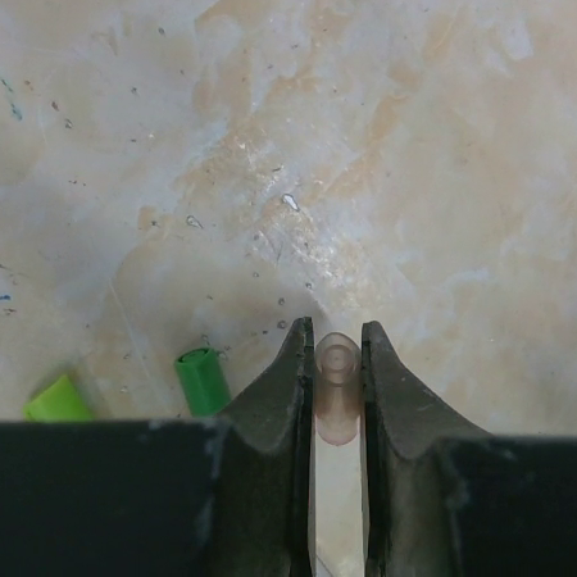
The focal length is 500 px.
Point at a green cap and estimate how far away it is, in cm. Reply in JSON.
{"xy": [200, 377], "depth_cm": 14.6}
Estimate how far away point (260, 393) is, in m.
0.092
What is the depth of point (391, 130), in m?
0.167
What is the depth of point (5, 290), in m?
0.131
